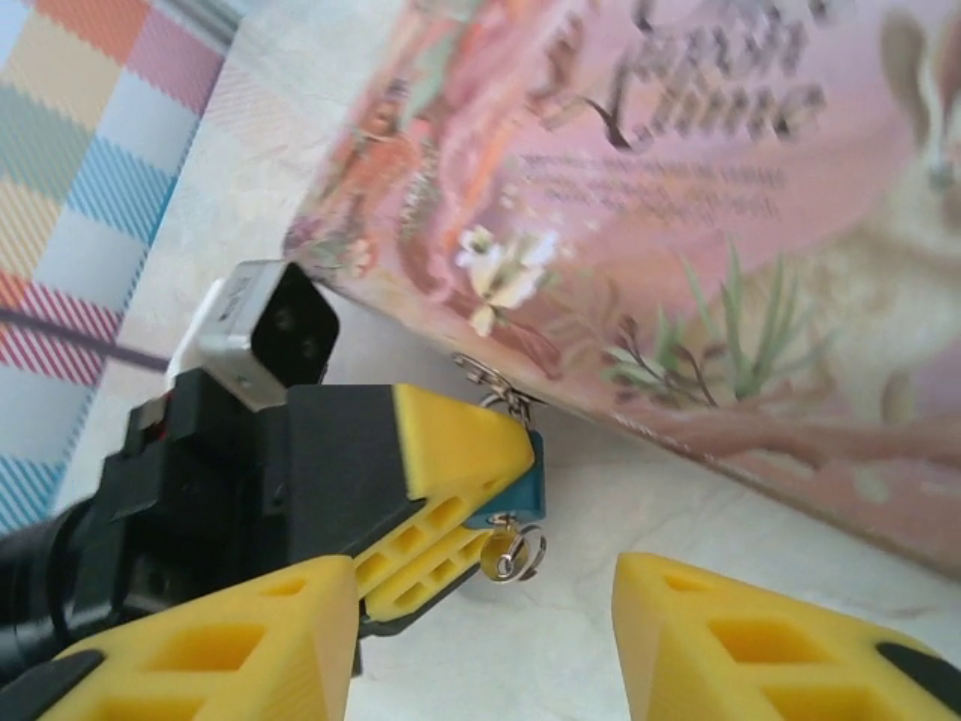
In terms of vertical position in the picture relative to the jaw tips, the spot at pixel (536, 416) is further up.
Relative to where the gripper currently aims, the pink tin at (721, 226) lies 50 mm right and 44 mm up.
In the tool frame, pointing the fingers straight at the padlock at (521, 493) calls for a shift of 11 mm right and 29 mm down.
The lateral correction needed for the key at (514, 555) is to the right.
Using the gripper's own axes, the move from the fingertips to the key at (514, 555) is 10 mm right, 56 mm down and 64 mm forward.
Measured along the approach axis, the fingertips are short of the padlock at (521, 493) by 59 mm.
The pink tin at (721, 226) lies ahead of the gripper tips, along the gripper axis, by 54 mm.
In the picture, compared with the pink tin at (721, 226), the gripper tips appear lower.
